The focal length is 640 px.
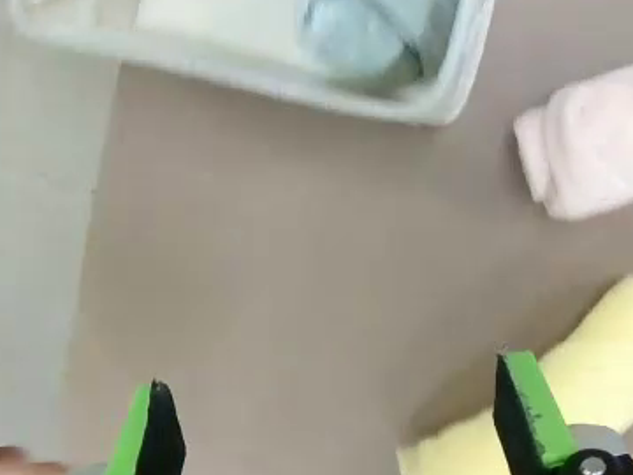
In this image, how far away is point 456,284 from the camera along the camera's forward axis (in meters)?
0.459

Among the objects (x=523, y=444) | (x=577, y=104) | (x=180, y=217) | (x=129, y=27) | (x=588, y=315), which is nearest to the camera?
(x=523, y=444)

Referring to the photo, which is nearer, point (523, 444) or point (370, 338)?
point (523, 444)

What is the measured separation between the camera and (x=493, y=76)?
1.395 feet

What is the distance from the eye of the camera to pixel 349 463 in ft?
1.666

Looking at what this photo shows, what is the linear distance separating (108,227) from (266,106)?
177 millimetres

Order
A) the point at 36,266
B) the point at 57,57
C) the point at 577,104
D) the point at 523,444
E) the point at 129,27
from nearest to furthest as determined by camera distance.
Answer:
the point at 523,444 → the point at 577,104 → the point at 129,27 → the point at 57,57 → the point at 36,266

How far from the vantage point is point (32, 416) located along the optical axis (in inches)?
67.97

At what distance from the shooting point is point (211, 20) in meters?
0.462

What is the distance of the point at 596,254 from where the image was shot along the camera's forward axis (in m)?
0.429

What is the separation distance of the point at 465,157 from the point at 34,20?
1.012ft

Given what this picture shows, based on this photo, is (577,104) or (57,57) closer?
(577,104)

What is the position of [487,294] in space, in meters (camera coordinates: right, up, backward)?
(0.126, -0.042, -0.455)

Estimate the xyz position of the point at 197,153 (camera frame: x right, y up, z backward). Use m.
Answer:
(-0.093, 0.066, -0.493)

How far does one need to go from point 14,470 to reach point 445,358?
0.324 m

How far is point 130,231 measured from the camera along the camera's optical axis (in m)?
0.521

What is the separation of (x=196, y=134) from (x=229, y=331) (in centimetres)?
16.2

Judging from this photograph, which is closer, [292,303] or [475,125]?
[475,125]

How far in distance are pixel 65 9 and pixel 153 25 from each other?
8.8 cm

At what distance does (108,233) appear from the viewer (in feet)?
1.729

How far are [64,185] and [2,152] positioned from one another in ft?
0.779

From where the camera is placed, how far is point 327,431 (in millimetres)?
508

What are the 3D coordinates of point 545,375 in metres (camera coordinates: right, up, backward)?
(0.154, -0.092, -0.402)
